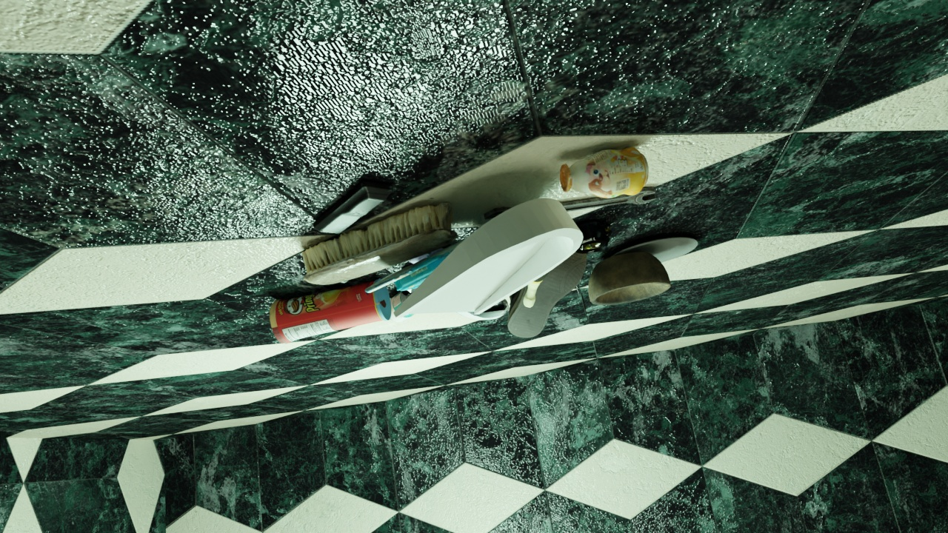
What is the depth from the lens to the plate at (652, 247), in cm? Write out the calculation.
Opposite edges: (614, 255), (697, 241)
True size across the view ≈ 16.9 cm
Size in pixels = √((697 - 614)² + (255 - 241)²) = 84 px
Focal length ≈ 680 px
Depth = focal length × true size / size in pixels = 680 × 16.9 / 84 = 136.8 cm
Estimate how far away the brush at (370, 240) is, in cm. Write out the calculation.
Opposite edges: (306, 271), (451, 219)
True size across the view ≈ 23.4 cm
Size in pixels = √((451 - 306)² + (271 - 219)²) = 154 px
Depth = focal length × true size / size in pixels = 680 × 23.4 / 154 = 103.3 cm
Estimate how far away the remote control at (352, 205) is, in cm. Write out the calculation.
Opposite edges: (318, 232), (386, 181)
True size across the view ≈ 11.5 cm
Size in pixels = √((386 - 318)² + (232 - 181)²) = 85 px
Depth = focal length × true size / size in pixels = 680 × 11.5 / 85 = 92.0 cm
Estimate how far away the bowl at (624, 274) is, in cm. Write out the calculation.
Opposite edges: (588, 286), (667, 273)
True size across the view ≈ 16.2 cm
Size in pixels = √((667 - 588)² + (286 - 273)²) = 80 px
Depth = focal length × true size / size in pixels = 680 × 16.2 / 80 = 137.7 cm
